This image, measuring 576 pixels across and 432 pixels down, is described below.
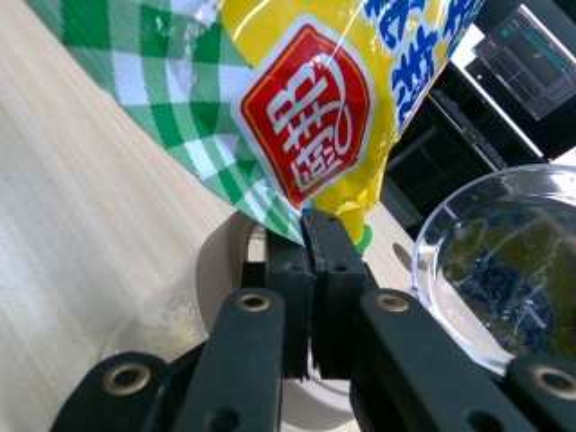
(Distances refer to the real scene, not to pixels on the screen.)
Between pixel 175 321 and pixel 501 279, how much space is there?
0.405 feet

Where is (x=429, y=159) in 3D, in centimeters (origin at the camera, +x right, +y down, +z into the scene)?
(70.8, -28.6, 201.1)

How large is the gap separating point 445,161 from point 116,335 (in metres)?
2.035

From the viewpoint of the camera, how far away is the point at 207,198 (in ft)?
0.951

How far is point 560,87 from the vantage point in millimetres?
1574

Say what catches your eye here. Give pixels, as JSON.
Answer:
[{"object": "red label", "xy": [305, 126]}]

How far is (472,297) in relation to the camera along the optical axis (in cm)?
15.8

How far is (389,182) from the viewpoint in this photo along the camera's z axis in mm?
1866

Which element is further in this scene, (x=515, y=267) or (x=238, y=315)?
(x=515, y=267)

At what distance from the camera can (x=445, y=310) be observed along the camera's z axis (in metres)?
0.157

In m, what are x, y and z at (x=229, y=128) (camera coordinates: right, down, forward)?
(-0.011, -0.017, 0.074)

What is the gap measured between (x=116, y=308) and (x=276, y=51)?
155mm

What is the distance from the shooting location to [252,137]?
79 mm

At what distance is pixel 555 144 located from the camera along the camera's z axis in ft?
5.279

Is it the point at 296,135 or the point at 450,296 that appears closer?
the point at 296,135

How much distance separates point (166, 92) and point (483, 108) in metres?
1.940

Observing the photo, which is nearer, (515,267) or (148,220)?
(515,267)

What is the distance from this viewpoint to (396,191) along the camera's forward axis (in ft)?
6.158
